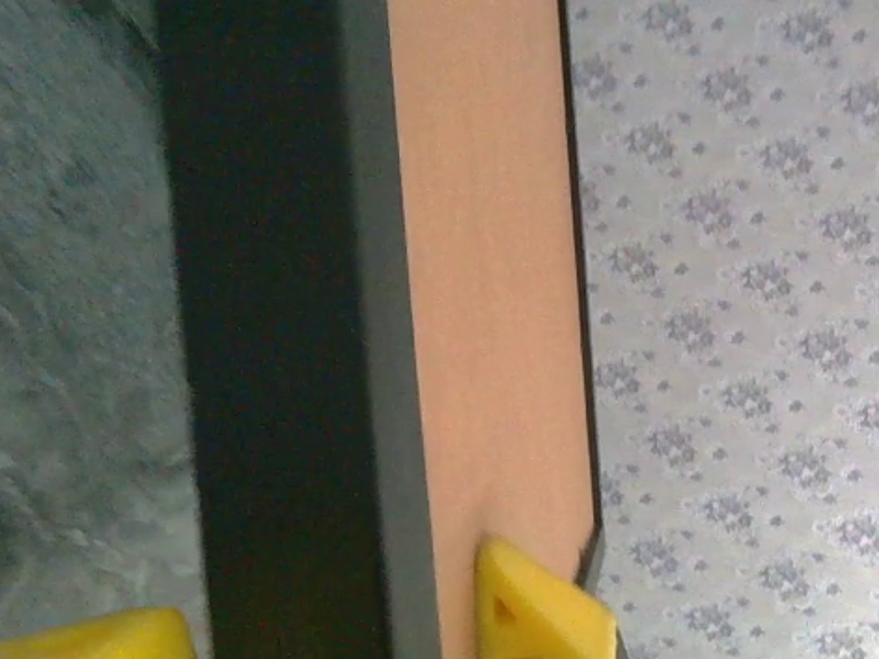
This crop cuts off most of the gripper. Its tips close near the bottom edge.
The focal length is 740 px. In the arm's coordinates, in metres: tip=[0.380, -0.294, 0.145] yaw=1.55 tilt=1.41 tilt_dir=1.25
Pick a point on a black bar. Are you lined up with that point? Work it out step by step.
Black bar: pixel (269, 14)
Where the gripper would land if it went straight down: (411, 626)
Gap right in the picture ≈ 0.040 m (measured parallel to the ground, though from here the point appears left of the landing spot)
Gap up in the picture ≈ 0.063 m
Picture right, in the arm's axes = (cos(yaw), sin(yaw)) = (cos(1.55), sin(1.55)) = (0.021, 1.000)
Picture up, in the arm's axes = (-sin(yaw), cos(yaw)) = (-1.000, 0.021)
Move = gap right × picture right + gap up × picture up = 0.040 × (0.021, 1.000) + 0.063 × (-1.000, 0.021) = (-0.062, 0.041) m
Target = tip + move = (0.380, -0.294) + (-0.062, 0.041) = (0.318, -0.253) m
Distance to move = √((-0.062)² + 0.041²) = 0.074 m
Lined up (within 0.02 m)? 0.074 ≥ 0.02, so no
